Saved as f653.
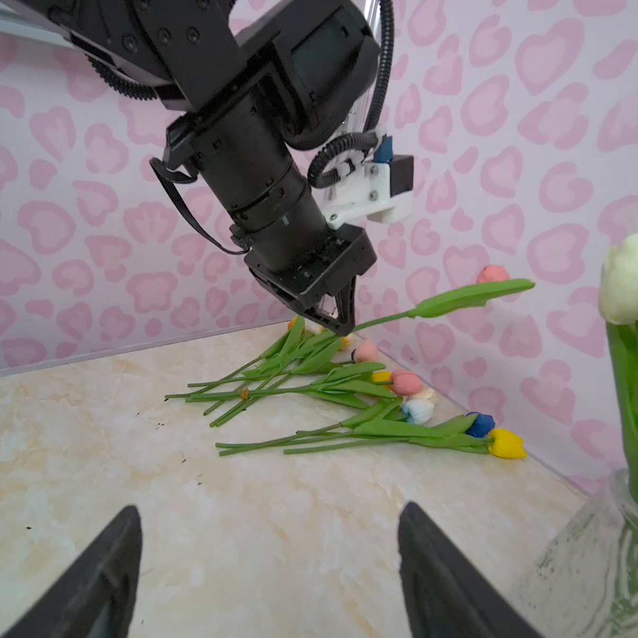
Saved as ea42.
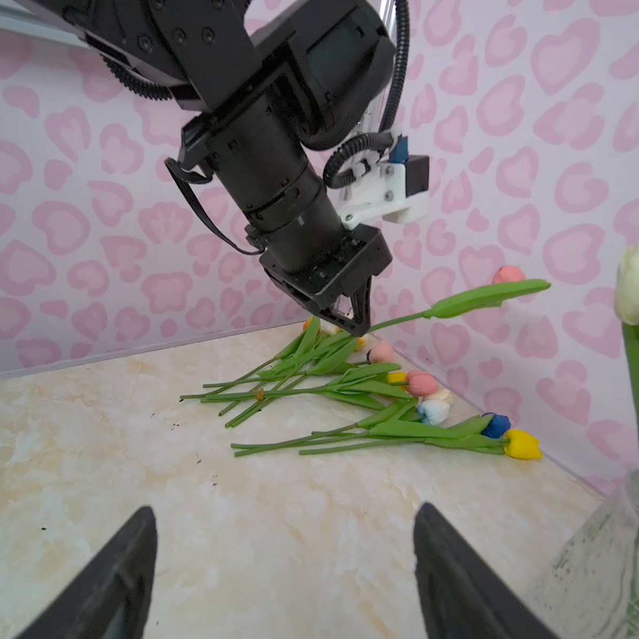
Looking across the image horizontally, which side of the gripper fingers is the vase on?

right

